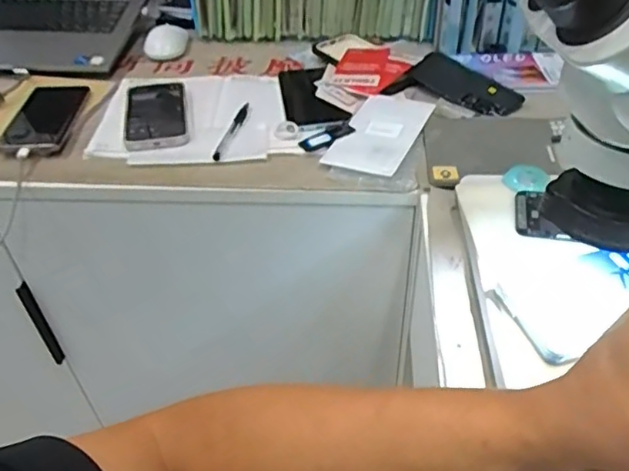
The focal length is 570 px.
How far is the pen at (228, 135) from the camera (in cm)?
68.2
